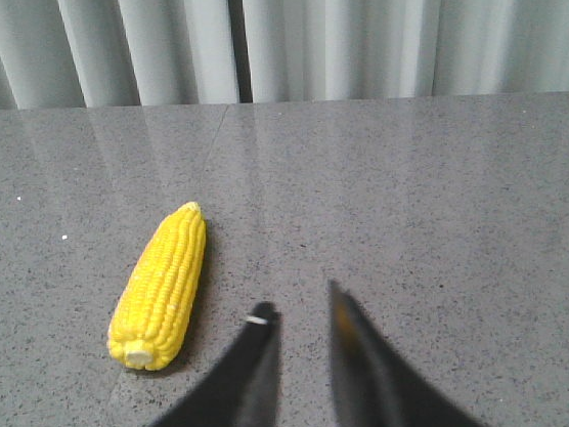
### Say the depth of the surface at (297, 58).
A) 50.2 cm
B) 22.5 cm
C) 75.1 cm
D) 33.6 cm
C

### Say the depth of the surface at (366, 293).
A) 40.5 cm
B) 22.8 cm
A

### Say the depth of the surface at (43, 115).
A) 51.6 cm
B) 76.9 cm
B

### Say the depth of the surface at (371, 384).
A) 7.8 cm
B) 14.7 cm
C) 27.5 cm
A

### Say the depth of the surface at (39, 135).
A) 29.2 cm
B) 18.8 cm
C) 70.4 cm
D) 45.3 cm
C

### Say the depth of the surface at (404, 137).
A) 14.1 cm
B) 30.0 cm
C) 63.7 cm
C

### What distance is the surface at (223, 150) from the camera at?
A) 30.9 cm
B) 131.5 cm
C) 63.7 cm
C

